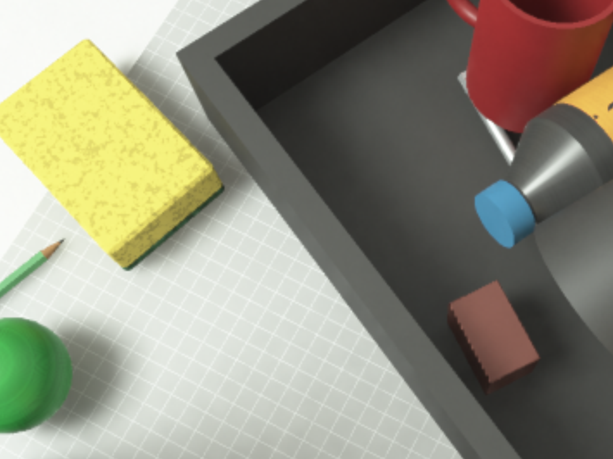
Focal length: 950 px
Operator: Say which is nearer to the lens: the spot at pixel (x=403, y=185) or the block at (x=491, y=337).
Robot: the block at (x=491, y=337)
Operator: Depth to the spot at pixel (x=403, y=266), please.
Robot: roughly 51.1 centimetres
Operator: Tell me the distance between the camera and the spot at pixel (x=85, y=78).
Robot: roughly 53.5 centimetres
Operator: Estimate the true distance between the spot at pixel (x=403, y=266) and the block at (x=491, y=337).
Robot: roughly 7.6 centimetres
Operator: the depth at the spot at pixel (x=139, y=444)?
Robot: roughly 50.0 centimetres
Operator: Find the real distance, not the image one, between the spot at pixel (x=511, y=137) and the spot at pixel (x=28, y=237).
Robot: roughly 27.1 centimetres
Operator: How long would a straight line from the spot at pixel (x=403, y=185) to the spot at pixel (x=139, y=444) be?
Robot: roughly 19.4 centimetres
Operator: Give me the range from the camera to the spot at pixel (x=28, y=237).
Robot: roughly 54.5 centimetres
